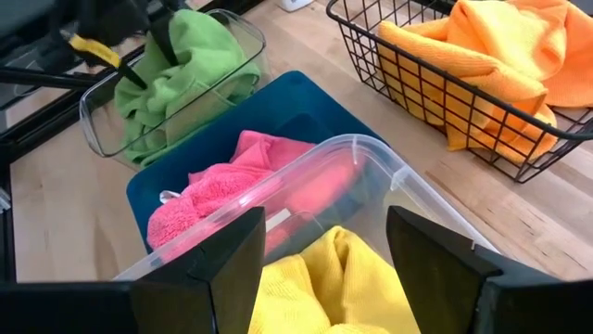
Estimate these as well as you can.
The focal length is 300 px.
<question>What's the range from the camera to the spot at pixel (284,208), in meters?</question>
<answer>0.229 m</answer>
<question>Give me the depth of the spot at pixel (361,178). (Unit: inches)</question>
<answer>9.0 in</answer>
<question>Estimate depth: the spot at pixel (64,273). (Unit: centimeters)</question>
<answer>39.3 cm</answer>
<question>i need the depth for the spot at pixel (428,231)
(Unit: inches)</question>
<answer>3.2 in</answer>
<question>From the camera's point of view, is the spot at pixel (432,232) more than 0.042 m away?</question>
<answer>Yes</answer>
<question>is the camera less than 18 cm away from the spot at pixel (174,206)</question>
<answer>No</answer>
